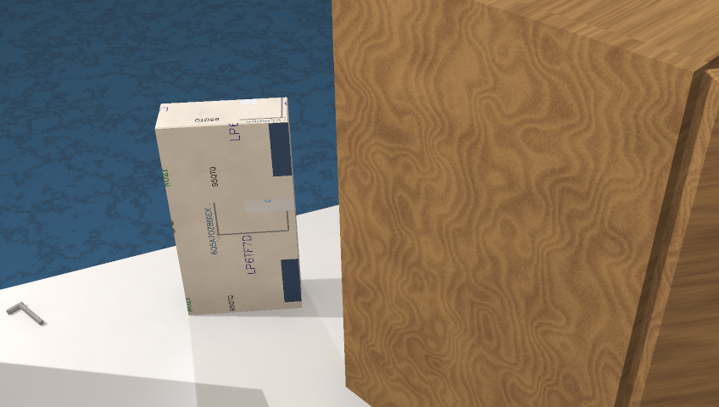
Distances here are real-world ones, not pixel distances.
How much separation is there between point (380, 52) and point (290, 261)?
27.0 centimetres

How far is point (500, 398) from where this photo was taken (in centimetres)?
48.9

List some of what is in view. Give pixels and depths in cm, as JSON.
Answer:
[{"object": "hex key", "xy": [25, 311], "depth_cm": 69.4}]

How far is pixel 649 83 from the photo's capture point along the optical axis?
0.330 m

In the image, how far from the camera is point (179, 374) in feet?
2.091

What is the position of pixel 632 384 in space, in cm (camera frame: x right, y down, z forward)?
(13.6, 9.1, 41.2)

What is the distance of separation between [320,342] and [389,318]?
139mm

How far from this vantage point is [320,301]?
2.309ft

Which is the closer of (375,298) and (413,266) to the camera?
(413,266)

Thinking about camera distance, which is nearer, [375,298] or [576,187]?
[576,187]

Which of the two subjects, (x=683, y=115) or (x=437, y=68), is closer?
(x=683, y=115)

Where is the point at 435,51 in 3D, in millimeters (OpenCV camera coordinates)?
(38, -76, 409)

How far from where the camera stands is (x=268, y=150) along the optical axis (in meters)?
0.606

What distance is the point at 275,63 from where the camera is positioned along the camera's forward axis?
9.914ft

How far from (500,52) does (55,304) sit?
0.487 meters

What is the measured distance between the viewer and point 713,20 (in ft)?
1.164

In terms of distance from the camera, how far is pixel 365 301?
55.4 cm

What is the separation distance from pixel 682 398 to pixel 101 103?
2.629 m
